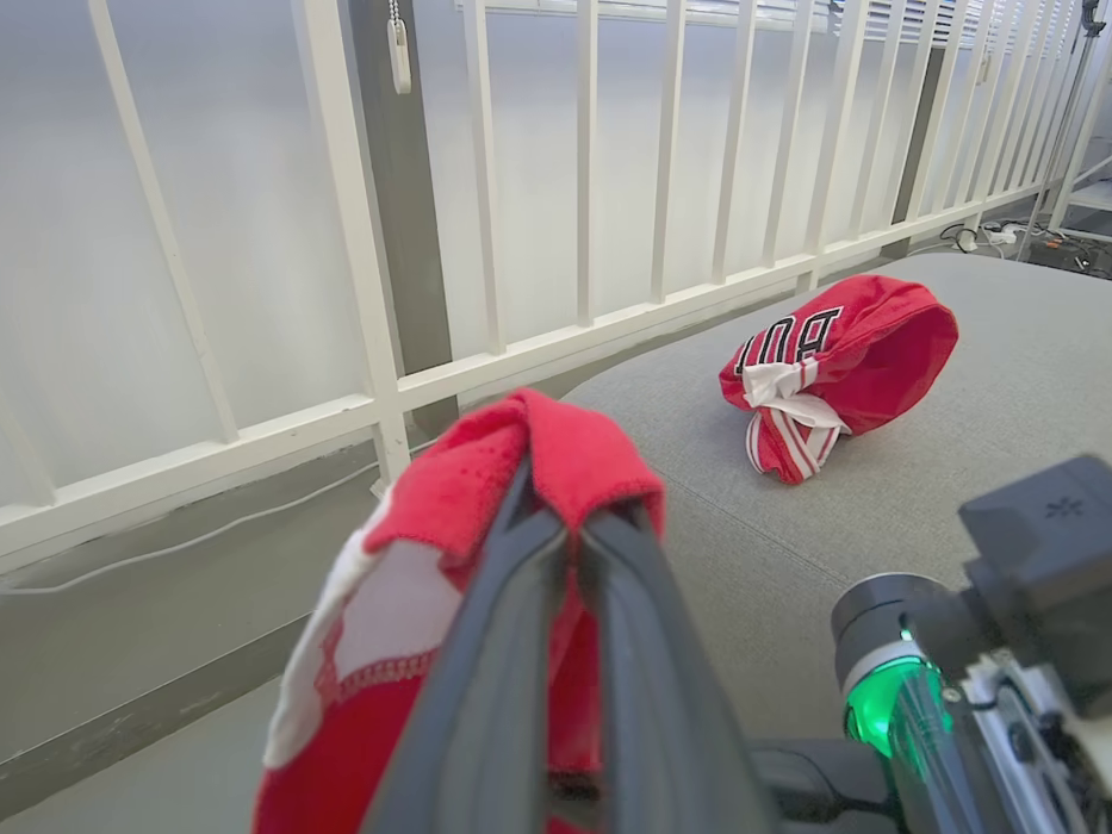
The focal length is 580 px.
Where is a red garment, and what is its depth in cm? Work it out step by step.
Location: (830, 373)
Edge pixels: (797, 310), (878, 426)
Size in pixels = sqrt((878 - 797)**2 + (426 - 310)**2) = 141 px
Real size ~ 12.6 cm
Depth = focal length * real size / size in pixels = 580 * 12.6 / 141 = 51.8 cm
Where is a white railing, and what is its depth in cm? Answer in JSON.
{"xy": [1005, 85], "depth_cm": 184.6}
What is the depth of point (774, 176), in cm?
131.0
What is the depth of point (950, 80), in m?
1.61
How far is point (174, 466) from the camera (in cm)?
68.1
